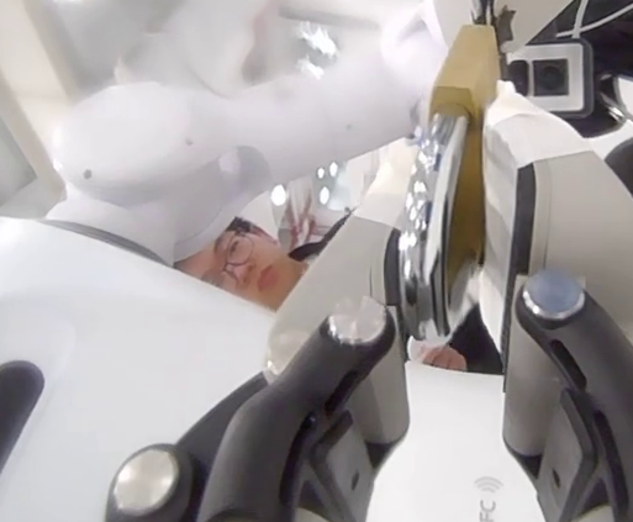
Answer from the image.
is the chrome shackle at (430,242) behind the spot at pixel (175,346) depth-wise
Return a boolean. false
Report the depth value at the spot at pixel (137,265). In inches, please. roughly 15 in
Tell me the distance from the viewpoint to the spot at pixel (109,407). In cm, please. roughly 31 cm
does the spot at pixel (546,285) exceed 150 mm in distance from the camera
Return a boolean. false
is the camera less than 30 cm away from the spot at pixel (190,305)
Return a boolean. false
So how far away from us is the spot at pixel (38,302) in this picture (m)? roughly 0.34 m
